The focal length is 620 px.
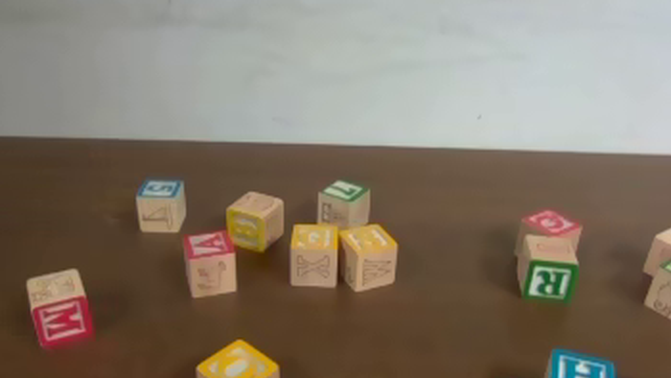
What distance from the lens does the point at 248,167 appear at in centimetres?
57.6

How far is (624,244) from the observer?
480 mm

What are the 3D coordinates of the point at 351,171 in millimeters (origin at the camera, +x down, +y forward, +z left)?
(-15, 579, -14)

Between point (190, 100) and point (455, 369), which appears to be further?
point (190, 100)

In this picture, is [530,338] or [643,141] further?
[643,141]

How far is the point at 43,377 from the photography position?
330 millimetres

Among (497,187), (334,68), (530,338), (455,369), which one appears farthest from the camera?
(334,68)

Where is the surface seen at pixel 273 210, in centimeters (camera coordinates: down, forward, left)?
(1.5, 44.6, 4.5)

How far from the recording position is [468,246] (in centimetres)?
46.9

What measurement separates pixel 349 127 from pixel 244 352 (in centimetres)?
34.8

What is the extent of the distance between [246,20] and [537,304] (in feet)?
1.16

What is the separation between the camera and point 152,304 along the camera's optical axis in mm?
392

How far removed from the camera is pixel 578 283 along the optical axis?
0.43 metres

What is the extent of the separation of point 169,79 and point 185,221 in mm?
179

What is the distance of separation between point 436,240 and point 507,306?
0.09 meters

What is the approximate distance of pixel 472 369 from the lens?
0.35m

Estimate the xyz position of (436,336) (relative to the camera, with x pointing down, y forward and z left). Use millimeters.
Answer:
(89, 374, -60)

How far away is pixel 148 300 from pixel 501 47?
390mm

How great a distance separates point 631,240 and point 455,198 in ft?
0.46

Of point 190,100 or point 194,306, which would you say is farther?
point 190,100

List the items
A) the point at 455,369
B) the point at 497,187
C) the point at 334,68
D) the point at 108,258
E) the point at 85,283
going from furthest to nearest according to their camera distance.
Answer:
the point at 334,68
the point at 497,187
the point at 108,258
the point at 85,283
the point at 455,369

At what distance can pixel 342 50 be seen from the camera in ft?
1.93

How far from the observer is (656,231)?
1.640ft
